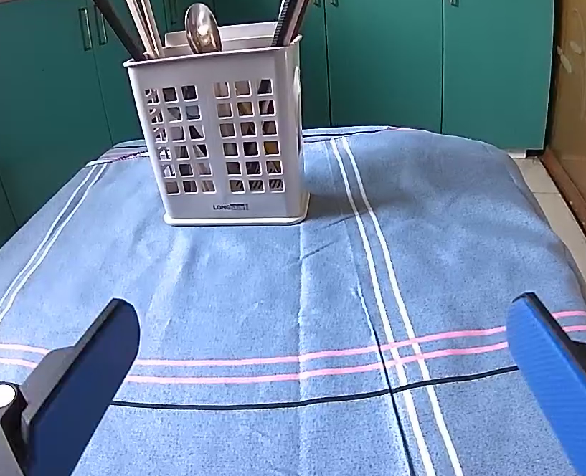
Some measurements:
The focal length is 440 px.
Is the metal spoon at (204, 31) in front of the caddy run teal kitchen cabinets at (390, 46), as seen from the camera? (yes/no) yes
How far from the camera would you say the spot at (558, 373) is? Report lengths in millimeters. Roughly 81 millimeters.
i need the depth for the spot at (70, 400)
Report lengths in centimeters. Roughly 7.9 centimeters.
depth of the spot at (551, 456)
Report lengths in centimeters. It's 18.0 centimeters away.
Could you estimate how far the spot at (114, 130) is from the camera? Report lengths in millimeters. Somewhere near 1031 millimeters.
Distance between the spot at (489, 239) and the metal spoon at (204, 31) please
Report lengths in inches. The distance is about 11.8 inches.
